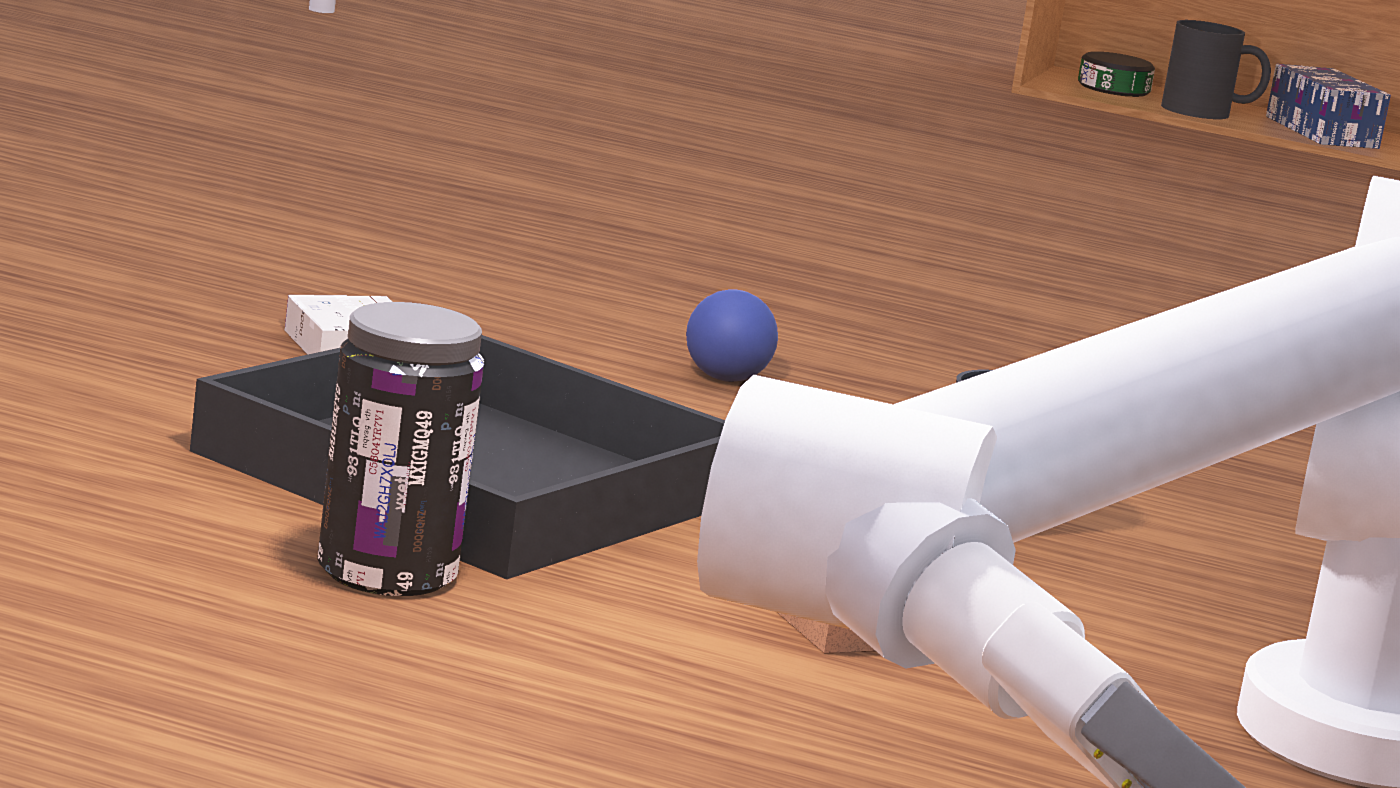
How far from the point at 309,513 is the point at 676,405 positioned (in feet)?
0.895

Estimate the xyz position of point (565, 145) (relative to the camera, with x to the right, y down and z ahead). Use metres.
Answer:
(-0.127, -0.235, 2.893)

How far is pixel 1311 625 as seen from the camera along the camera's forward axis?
1.701 metres

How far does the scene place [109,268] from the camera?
7.489 feet

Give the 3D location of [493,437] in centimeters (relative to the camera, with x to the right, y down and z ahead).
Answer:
(-13.6, 2.9, 201.7)

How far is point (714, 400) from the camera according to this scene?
2.176 metres

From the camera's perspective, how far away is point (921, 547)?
4.397 feet

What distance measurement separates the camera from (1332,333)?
5.135 feet

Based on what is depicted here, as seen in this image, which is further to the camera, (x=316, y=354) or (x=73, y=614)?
(x=316, y=354)

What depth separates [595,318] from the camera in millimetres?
2337

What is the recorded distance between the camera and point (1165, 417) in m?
1.486

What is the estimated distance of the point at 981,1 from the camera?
13.354ft

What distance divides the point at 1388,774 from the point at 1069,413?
34.4 cm

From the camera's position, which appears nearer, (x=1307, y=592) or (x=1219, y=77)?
(x=1307, y=592)

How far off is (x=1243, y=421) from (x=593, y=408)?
0.605 metres

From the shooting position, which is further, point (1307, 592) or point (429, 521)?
point (1307, 592)

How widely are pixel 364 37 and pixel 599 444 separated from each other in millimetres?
1327
